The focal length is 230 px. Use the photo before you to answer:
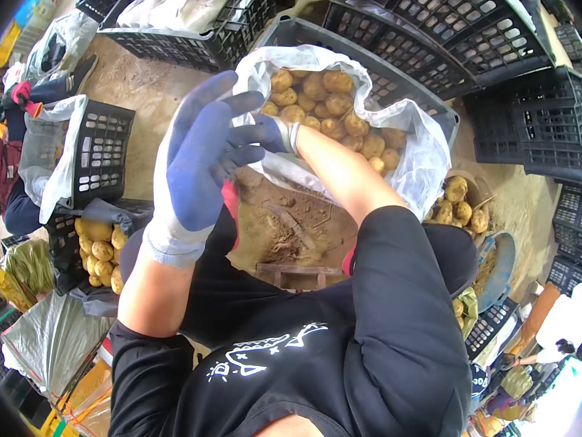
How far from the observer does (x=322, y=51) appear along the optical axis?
0.387 metres

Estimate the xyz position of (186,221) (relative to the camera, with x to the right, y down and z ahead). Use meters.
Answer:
(-0.079, 0.002, 0.156)

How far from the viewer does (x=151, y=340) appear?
8.87 inches

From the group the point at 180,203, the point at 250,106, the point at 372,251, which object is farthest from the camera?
the point at 372,251

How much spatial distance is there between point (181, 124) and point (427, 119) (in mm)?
508

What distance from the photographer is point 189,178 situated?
0.140 meters

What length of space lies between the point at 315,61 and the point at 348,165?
0.269 metres

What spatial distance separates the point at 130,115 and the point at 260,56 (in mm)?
599

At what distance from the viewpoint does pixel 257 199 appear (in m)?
0.712

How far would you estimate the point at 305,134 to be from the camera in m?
0.384

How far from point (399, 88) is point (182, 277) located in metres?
0.578

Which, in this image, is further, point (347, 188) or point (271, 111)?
point (271, 111)

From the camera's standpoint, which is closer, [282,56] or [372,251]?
[372,251]

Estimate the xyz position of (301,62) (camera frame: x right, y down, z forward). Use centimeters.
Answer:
(1.9, -32.2, 38.3)

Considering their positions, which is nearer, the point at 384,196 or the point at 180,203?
the point at 180,203

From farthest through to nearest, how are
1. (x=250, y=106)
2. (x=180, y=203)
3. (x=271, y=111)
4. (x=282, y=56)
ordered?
1. (x=271, y=111)
2. (x=282, y=56)
3. (x=250, y=106)
4. (x=180, y=203)

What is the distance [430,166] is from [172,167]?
494 mm

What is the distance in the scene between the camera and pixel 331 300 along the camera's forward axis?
0.423m

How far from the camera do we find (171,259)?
180mm

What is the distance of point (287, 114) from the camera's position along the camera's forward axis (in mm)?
592

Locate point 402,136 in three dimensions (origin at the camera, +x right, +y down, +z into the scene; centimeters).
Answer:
(33.9, -24.7, 58.6)

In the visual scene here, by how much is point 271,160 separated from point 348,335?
0.331 meters

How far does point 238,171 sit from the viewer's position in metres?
0.681
